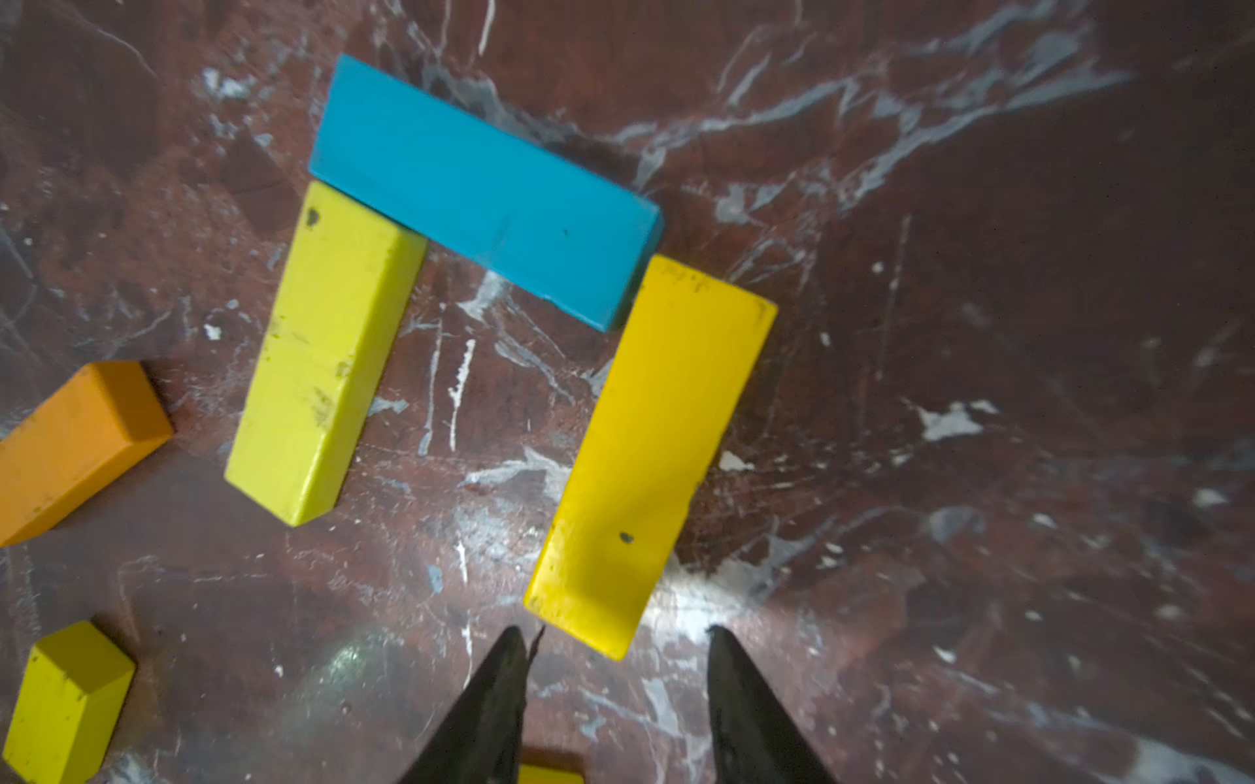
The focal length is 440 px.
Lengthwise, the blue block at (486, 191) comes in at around 0.092 meters.
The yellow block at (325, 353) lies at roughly 0.122 meters from the camera.
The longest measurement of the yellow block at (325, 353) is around 0.088 meters.
